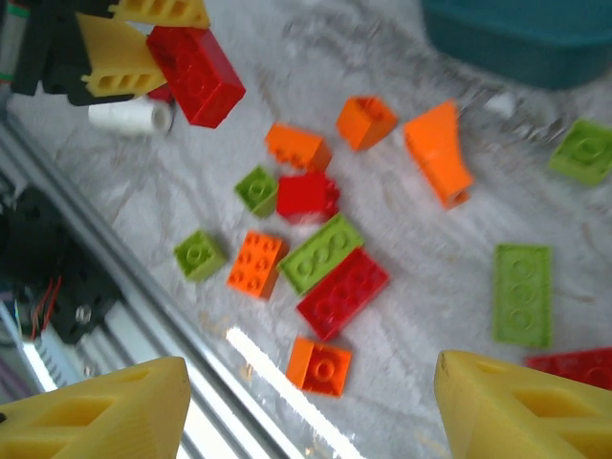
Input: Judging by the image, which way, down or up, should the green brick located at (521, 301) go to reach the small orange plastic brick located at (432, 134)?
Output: Up.
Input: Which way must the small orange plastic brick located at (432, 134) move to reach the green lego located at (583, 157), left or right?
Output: Right.
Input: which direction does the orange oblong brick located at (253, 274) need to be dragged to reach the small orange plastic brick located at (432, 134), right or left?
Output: Right.
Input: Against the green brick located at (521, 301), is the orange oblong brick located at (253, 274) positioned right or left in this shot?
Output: Left.
